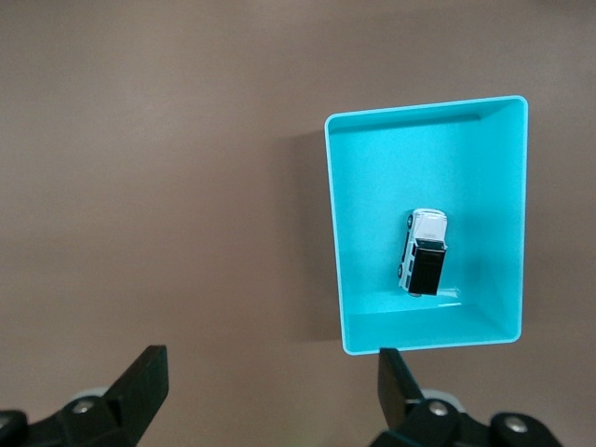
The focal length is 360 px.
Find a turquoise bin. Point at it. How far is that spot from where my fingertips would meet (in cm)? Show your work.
Where the fingertips would meet: pixel (276, 356), depth ≈ 16.4 cm
Turquoise bin: pixel (450, 157), depth ≈ 53.1 cm
Ahead = object depth − fingertip depth = 53.1 − 16.4 = 36.7 cm
Right of the fingertips ≈ 23.3 cm
Down from the fingertips ≈ -15.9 cm
Straight-line distance = √(ahead² + right² + down²) = √(36.7² + 23.3² + (-15.9)²) = 46.3 cm
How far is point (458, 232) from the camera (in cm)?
55.6
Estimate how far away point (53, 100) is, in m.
0.53
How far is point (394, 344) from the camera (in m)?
0.50
